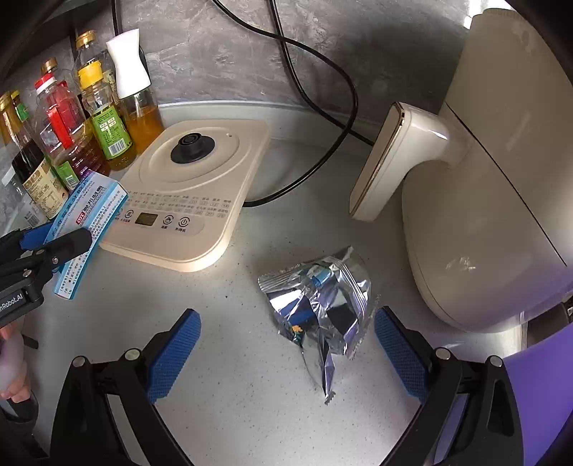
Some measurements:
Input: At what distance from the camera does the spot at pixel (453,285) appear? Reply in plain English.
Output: The camera sees the spot at pixel (453,285) at a depth of 4.9 in.
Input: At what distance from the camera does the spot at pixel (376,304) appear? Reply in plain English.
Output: The camera sees the spot at pixel (376,304) at a depth of 6.7 in.
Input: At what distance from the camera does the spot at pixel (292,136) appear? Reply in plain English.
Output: The camera sees the spot at pixel (292,136) at a depth of 10.9 in.
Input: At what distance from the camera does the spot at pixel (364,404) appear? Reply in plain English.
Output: The camera sees the spot at pixel (364,404) at a depth of 5.0 in.
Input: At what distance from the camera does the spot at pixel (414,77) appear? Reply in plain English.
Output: The camera sees the spot at pixel (414,77) at a depth of 6.7 in.
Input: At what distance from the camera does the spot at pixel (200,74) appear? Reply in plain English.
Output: The camera sees the spot at pixel (200,74) at a depth of 8.8 in.
